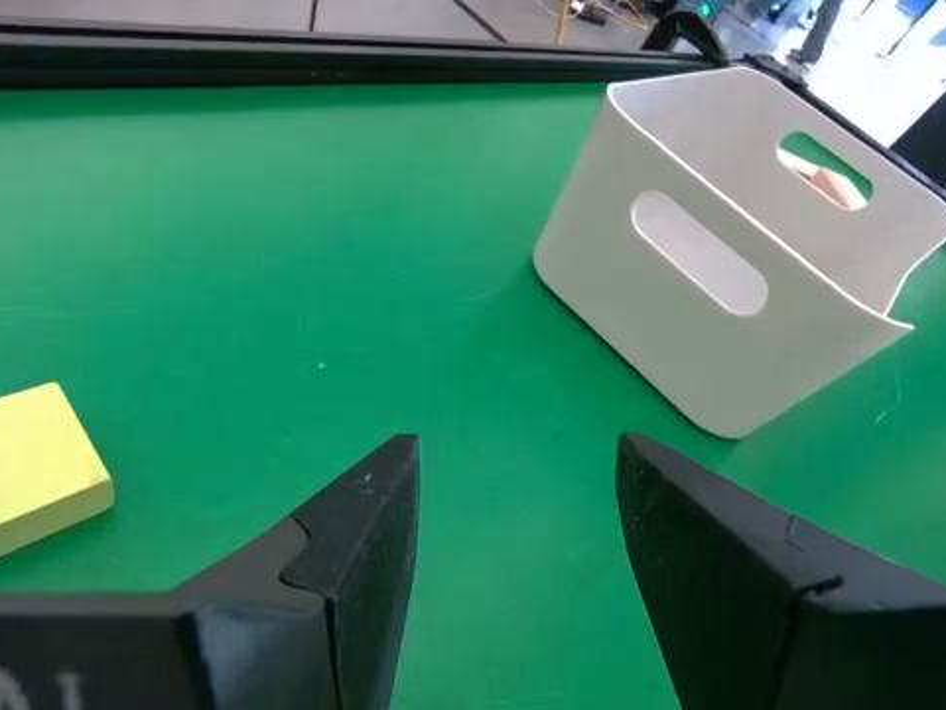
The horizontal offset in the image from the tool tip to the yellow block is 10.8 cm to the left.
The approach-axis offset between the TCP and the yellow block is 2.4 cm.
